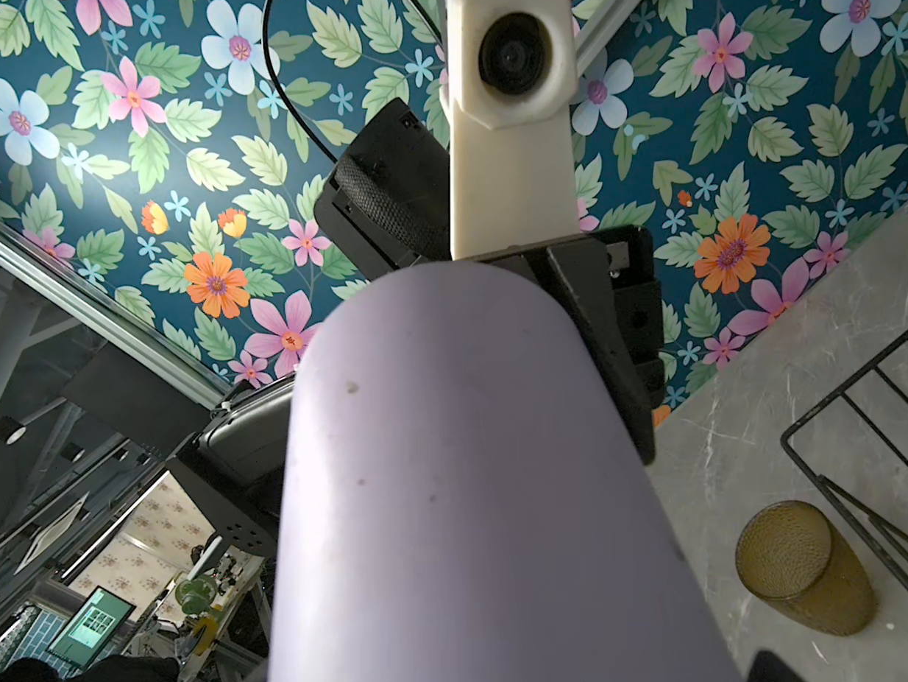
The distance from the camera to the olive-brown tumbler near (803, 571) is 334 millimeters.
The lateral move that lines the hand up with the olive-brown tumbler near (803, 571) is 197 millimeters right.
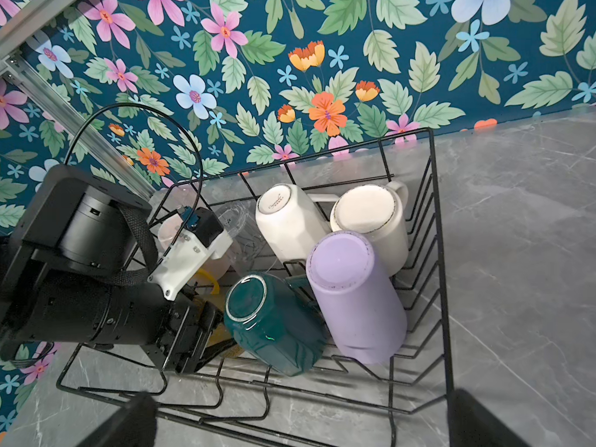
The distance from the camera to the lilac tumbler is 238 millimeters.
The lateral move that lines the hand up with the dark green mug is 24 millimeters left.
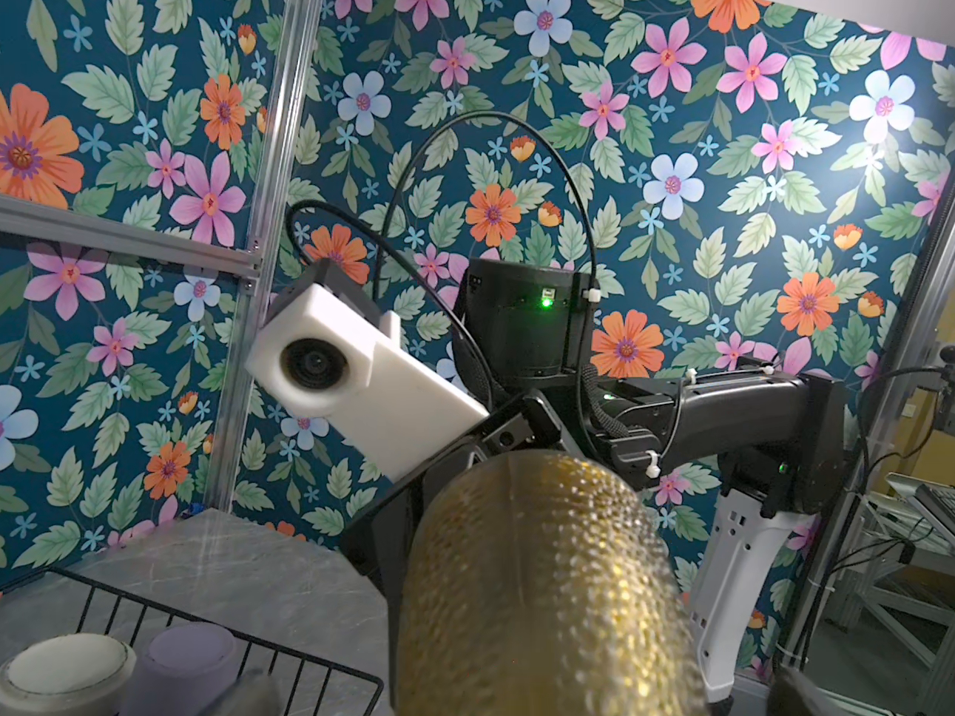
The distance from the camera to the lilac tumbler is 348 millimeters.
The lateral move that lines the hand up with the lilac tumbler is 244 millimeters left.
